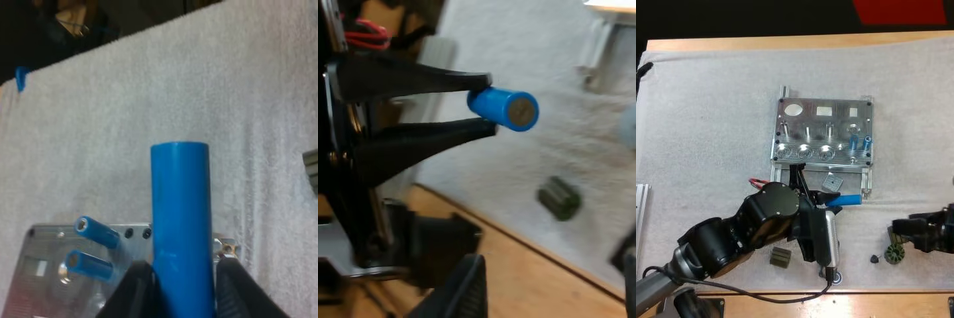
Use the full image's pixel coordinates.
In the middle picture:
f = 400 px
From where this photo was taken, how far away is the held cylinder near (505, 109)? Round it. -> 7 inches.
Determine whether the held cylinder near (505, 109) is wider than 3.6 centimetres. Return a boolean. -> False
